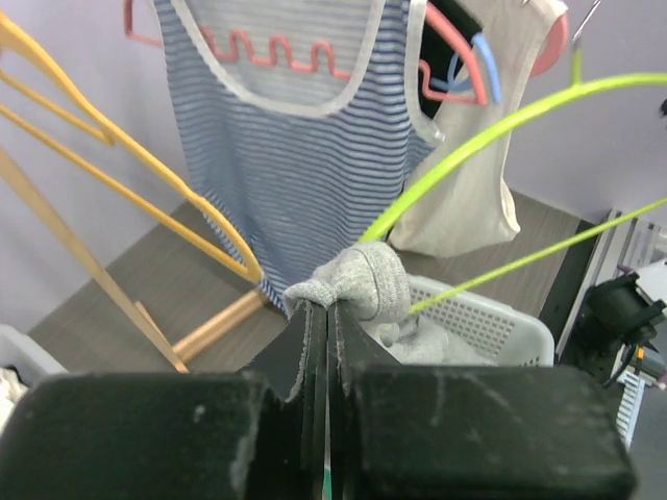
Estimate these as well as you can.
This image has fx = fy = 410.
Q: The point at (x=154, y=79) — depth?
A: 679 millimeters
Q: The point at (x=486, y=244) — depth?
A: 619 millimeters
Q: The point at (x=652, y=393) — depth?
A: 611 millimeters
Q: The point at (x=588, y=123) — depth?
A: 732 millimeters
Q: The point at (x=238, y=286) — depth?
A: 737 millimeters
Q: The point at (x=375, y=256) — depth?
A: 152 millimeters
